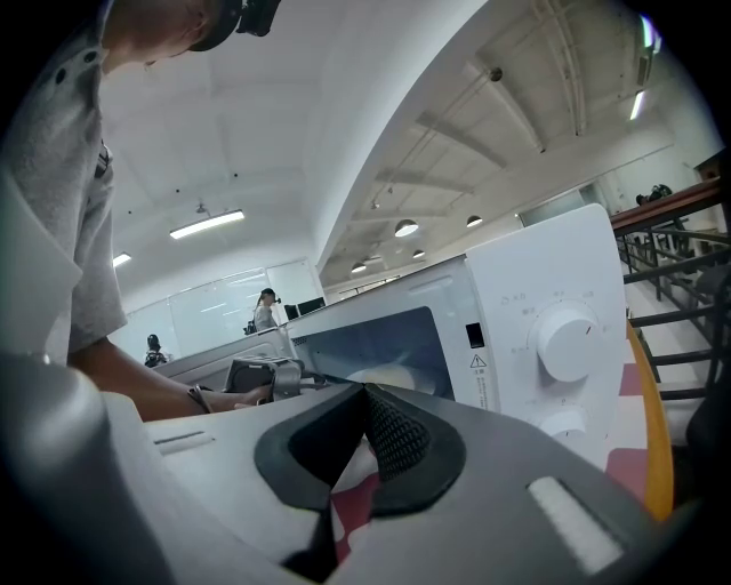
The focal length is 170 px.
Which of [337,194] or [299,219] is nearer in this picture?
[337,194]

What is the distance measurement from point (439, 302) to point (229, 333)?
13.520 ft

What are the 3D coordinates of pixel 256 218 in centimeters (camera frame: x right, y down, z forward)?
(-244.2, -171.6, 330.7)

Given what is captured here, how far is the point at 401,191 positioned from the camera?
3.66 metres

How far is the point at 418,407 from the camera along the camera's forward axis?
7.4 cm

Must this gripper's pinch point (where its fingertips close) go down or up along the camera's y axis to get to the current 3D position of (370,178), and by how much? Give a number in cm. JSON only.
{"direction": "up", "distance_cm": 128.4}

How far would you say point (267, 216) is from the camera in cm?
342.7

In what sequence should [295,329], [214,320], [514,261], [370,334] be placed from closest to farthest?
1. [514,261]
2. [295,329]
3. [370,334]
4. [214,320]

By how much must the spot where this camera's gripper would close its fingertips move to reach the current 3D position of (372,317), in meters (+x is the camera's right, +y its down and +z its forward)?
(0.015, -0.029, 0.080)

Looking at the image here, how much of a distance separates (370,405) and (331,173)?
252.2 centimetres

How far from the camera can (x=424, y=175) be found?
342.5 cm

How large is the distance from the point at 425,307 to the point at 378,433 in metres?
0.11

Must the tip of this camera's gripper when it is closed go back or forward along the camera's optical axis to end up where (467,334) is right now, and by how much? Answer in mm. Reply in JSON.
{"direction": "forward", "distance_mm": 25}

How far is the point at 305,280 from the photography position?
12.277ft

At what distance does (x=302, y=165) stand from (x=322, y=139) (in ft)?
3.40

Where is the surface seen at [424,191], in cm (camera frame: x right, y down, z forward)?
(148.4, -263.6, 386.9)

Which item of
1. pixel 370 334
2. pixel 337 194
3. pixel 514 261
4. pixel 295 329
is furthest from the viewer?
pixel 337 194

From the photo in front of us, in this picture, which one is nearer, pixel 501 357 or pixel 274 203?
pixel 501 357

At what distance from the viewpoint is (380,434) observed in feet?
0.27

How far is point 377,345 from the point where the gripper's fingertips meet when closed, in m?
0.44

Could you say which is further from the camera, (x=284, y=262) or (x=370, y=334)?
(x=284, y=262)

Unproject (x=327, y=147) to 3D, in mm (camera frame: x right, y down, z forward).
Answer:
(-496, -1905, 1805)

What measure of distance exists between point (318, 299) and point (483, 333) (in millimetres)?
2150

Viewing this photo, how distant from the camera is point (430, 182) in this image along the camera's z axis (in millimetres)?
3708

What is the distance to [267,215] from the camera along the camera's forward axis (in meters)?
3.43

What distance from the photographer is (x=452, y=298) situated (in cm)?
13.5

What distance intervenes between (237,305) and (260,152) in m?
2.90
